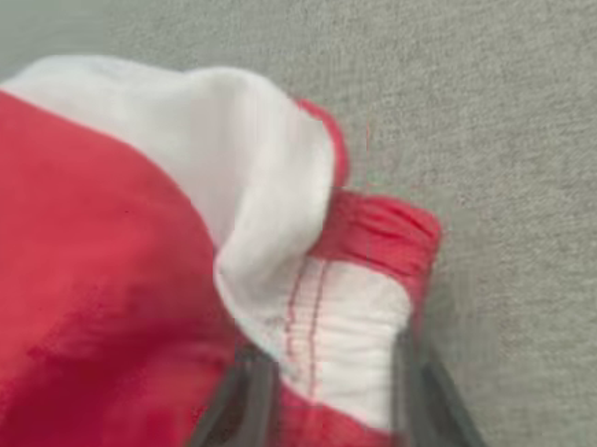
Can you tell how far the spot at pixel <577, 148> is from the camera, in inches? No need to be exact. 6
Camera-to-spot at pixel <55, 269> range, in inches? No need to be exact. 3
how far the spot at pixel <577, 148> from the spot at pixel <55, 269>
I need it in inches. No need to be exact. 4
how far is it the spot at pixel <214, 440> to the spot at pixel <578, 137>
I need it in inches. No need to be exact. 4
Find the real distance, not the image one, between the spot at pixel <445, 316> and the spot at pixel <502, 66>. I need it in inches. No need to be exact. 3
